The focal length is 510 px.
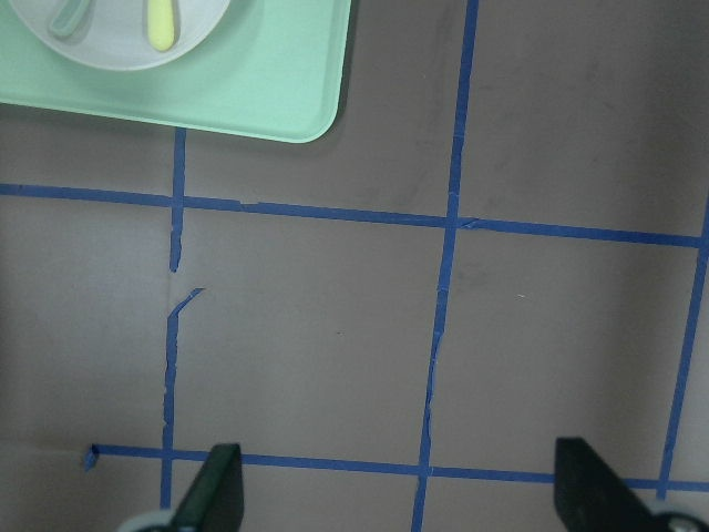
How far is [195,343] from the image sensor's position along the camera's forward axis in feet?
1.56

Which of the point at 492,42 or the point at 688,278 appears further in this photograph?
the point at 688,278

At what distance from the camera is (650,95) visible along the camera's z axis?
0.46 m

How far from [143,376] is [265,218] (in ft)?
0.61

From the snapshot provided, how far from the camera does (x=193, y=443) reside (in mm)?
488

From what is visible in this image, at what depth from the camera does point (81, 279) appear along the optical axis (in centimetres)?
46.6

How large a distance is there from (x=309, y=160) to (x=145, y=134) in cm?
14.5

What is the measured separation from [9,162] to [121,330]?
0.581ft

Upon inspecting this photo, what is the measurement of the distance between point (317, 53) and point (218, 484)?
0.40 meters

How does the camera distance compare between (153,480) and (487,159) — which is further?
(153,480)

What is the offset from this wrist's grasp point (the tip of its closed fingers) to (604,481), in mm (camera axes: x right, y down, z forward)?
(46, -8, -41)

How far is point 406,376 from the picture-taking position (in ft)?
1.59

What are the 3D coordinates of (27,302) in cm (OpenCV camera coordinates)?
(-30.0, 3.1, 46.7)

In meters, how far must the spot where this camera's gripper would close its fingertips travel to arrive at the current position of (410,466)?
0.36

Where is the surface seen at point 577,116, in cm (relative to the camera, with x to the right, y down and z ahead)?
(19.8, -13.5, 45.7)

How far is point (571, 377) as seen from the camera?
1.601 ft

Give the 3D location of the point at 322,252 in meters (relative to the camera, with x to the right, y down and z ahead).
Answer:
(-0.030, -0.014, 0.468)

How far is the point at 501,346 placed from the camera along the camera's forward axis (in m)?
0.48

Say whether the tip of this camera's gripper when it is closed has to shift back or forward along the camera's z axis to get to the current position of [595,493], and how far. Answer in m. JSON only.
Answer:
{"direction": "back", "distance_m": 0.040}

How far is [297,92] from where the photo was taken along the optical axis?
447 millimetres

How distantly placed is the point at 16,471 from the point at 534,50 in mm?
617

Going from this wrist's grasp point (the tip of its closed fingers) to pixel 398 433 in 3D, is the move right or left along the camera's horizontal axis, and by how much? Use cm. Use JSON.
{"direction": "right", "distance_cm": 2.8}

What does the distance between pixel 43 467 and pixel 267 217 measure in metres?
0.32

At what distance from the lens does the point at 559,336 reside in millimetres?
483
